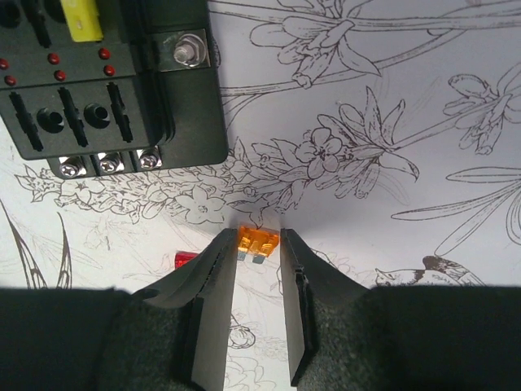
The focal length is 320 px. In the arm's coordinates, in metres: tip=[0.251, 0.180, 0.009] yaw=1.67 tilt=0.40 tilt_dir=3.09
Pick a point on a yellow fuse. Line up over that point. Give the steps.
Yellow fuse: pixel (80, 12)
Going straight down, the gripper lands at: (250, 236)
Offset right in the image ≈ -0.041 m
Offset up in the image ≈ 0.090 m
Image right, in the arm's axes = (cos(yaw), sin(yaw)) = (cos(1.67), sin(1.67)) = (-0.099, 0.995)
Image up, in the arm's axes = (-sin(yaw), cos(yaw)) = (-0.995, -0.099)
Move = offset right · image right + offset up · image up = -0.041 · (-0.099, 0.995) + 0.090 · (-0.995, -0.099) = (-0.085, -0.050) m
New position = tip + move = (0.251, 0.180) + (-0.085, -0.050) = (0.166, 0.130) m
Length of the move = √((-0.085)² + (-0.050)²) = 0.099 m
Lined up before moving (within 0.02 m)? 0.099 ≥ 0.02, so no
